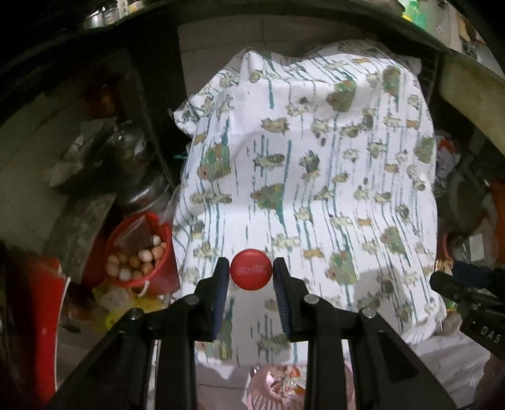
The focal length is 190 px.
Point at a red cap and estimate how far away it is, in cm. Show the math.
Location: (251, 266)
Endpoints: (251, 248), (251, 290)
Span in pixels = 290 - 248 = 42 px
Real span ≈ 2.8 cm
Depth = focal length · real span / span in pixels = 190 · 2.8 / 42 = 12.7 cm
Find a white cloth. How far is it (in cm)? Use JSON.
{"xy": [311, 164], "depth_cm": 34.1}
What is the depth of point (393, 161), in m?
0.357
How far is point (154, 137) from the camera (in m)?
0.462
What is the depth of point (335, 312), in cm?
6.4
